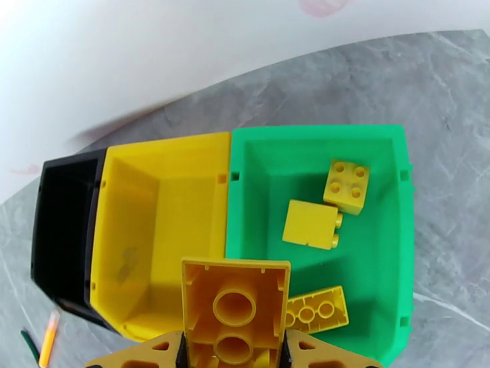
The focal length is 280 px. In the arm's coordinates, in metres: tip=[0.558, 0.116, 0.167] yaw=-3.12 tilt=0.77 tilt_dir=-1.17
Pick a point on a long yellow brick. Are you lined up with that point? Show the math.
Long yellow brick: at (234, 306)
Where the gripper would land if it went straight down: (238, 343)
Offset right in the picture: about 0.003 m
Offset up in the picture: about 0.016 m
Picture right, in the arm's axes = (cos(yaw), sin(yaw)) = (cos(-3.12), sin(-3.12)) = (-1.000, -0.022)
Picture up, in the arm's axes = (-sin(yaw), cos(yaw)) = (0.022, -1.000)
Move = offset right * picture right + offset up * picture up = 0.003 * (-1.000, -0.022) + 0.016 * (0.022, -1.000) = (-0.003, -0.016) m
Goal = tip + move = (0.558, 0.116) + (-0.003, -0.016) = (0.555, 0.100) m
Distance to move = sqrt((-0.003)^2 + (-0.016)^2) = 0.016 m
Lined up (within 0.02 m)? 0.016 < 0.02, so yes
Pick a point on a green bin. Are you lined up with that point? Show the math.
Green bin: at (383, 286)
Where the gripper would land if it went straight down: (238, 343)
Offset right in the picture: about 0.073 m
Offset up in the picture: about 0.007 m
Picture right, in the arm's axes = (cos(yaw), sin(yaw)) = (cos(-3.12), sin(-3.12)) = (-1.000, -0.022)
Picture up, in the arm's axes = (-sin(yaw), cos(yaw)) = (0.022, -1.000)
Move = offset right * picture right + offset up * picture up = 0.073 * (-1.000, -0.022) + 0.007 * (0.022, -1.000) = (-0.073, -0.009) m
Goal = tip + move = (0.558, 0.116) + (-0.073, -0.009) = (0.485, 0.107) m
Distance to move = sqrt((-0.073)^2 + (-0.009)^2) = 0.074 m
Lined up (within 0.02 m)? 0.074 >= 0.02, so no
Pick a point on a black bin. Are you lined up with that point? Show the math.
Black bin: at (58, 226)
Where the gripper would land if it went straight down: (238, 343)
Offset right in the picture: about -0.266 m
Offset up in the picture: about 0.069 m
Picture right, in the arm's axes = (cos(yaw), sin(yaw)) = (cos(-3.12), sin(-3.12)) = (-1.000, -0.022)
Picture up, in the arm's axes = (-sin(yaw), cos(yaw)) = (0.022, -1.000)
Move = offset right * picture right + offset up * picture up = -0.266 * (-1.000, -0.022) + 0.069 * (0.022, -1.000) = (0.268, -0.063) m
Goal = tip + move = (0.558, 0.116) + (0.268, -0.063) = (0.826, 0.053) m
Distance to move = sqrt(0.268^2 + (-0.063)^2) = 0.275 m
Lined up (within 0.02 m)? 0.275 >= 0.02, so no
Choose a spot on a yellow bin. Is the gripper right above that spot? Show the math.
Yellow bin: at (151, 199)
Where the gripper would land if it went straight down: (238, 343)
Offset right in the picture: about -0.140 m
Offset up in the picture: about 0.096 m
Picture right, in the arm's axes = (cos(yaw), sin(yaw)) = (cos(-3.12), sin(-3.12)) = (-1.000, -0.022)
Picture up, in the arm's axes = (-sin(yaw), cos(yaw)) = (0.022, -1.000)
Move = offset right * picture right + offset up * picture up = -0.140 * (-1.000, -0.022) + 0.096 * (0.022, -1.000) = (0.142, -0.093) m
Goal = tip + move = (0.558, 0.116) + (0.142, -0.093) = (0.700, 0.023) m
Distance to move = sqrt(0.142^2 + (-0.093)^2) = 0.170 m
Lined up (within 0.02 m)? 0.170 >= 0.02, so no
